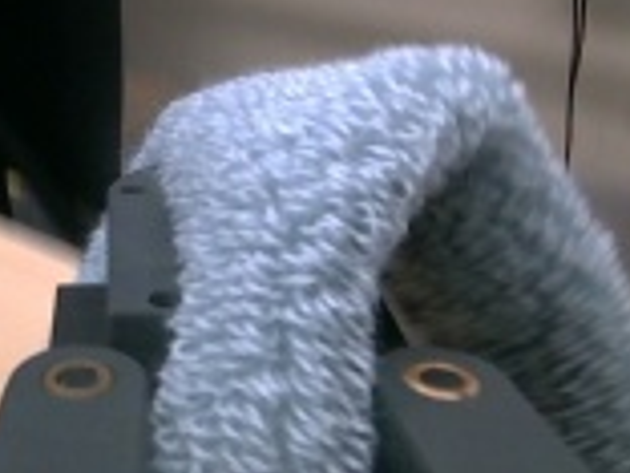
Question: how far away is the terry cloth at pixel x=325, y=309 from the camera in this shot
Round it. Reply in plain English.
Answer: Approximately 3 inches.

